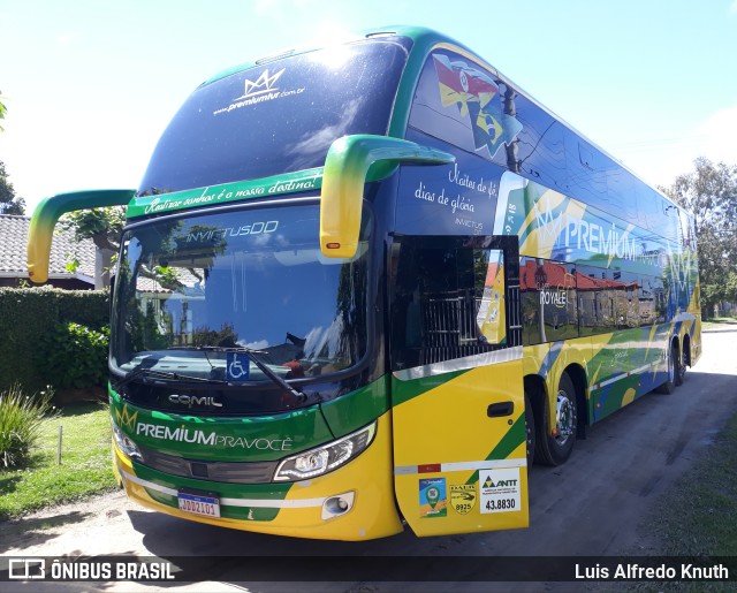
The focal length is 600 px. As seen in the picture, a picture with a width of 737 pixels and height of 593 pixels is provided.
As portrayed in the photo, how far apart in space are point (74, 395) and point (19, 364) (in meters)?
1.28

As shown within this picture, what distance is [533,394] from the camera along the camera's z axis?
258 inches

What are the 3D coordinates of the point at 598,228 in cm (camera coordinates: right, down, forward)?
(322, -95, 837)

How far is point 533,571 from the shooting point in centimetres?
459

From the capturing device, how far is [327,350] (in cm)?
404

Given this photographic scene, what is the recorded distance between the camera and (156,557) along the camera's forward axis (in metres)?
4.84

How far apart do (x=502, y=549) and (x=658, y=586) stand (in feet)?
3.97

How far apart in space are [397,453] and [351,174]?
1.95 m

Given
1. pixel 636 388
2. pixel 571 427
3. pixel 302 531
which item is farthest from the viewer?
pixel 636 388

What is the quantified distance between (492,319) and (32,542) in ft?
14.6

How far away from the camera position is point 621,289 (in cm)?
910

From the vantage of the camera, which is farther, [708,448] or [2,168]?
[2,168]

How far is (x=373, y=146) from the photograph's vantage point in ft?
11.7

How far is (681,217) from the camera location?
14.0 meters

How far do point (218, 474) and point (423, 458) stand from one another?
1.44 meters

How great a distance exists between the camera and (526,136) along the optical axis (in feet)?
21.0

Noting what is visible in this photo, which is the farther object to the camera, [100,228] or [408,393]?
[100,228]

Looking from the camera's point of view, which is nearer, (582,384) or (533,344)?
(533,344)

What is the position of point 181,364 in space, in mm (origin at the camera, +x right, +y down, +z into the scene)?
(-1390, 505, 4438)

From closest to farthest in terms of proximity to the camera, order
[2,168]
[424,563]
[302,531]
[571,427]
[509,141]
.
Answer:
1. [302,531]
2. [424,563]
3. [509,141]
4. [571,427]
5. [2,168]

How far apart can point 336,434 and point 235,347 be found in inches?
38.3

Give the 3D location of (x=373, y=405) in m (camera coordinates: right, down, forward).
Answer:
(0.03, 0.74, 4.03)

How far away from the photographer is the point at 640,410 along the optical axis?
36.2 ft
